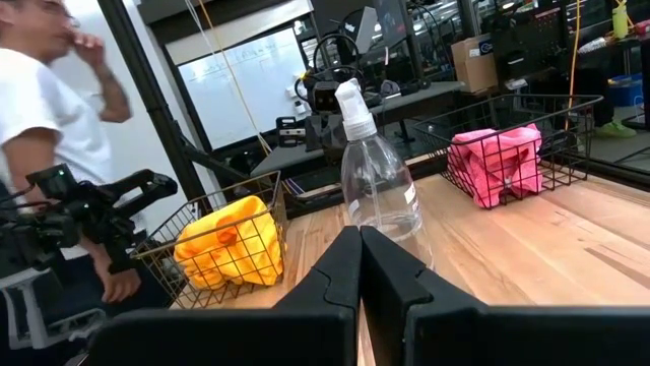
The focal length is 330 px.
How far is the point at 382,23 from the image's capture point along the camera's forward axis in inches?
52.14

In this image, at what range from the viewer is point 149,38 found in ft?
11.419

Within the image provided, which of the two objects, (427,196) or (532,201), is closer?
(532,201)

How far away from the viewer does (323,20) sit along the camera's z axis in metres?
3.464

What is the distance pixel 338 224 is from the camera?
66.9cm

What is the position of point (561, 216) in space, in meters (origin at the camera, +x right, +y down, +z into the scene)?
(0.316, 0.043, 0.447)

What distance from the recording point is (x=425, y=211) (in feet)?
1.953

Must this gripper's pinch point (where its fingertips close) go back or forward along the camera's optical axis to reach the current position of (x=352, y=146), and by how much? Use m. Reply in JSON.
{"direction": "forward", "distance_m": 0.242}

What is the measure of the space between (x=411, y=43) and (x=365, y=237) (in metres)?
1.151

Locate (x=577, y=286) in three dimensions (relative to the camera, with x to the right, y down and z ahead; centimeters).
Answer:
(24.7, 10.2, 32.6)

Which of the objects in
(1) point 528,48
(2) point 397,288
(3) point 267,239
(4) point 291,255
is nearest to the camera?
(2) point 397,288

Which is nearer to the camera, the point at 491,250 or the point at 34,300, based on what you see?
the point at 491,250

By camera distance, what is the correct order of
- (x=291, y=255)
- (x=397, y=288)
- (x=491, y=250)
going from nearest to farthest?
(x=397, y=288), (x=491, y=250), (x=291, y=255)

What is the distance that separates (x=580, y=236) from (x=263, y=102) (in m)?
3.346

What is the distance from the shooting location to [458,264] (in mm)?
420

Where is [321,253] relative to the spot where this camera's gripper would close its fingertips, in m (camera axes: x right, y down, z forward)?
(-0.026, 0.101, 0.461)

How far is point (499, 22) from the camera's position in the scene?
86.58 inches

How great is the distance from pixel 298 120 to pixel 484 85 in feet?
7.067

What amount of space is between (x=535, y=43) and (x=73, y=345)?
10.469 ft

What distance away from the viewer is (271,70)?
11.177 feet

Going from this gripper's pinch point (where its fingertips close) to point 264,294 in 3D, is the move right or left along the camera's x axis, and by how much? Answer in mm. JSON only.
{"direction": "left", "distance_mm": 111}

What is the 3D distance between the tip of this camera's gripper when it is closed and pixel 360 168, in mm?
239

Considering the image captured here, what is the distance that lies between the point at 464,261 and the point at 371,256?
382 mm

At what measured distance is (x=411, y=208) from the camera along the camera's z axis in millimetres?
346

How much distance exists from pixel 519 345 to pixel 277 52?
3.670 meters

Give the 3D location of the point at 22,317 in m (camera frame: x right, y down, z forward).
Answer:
(-1.431, 0.619, 1.521)

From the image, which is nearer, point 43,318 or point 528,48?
point 43,318
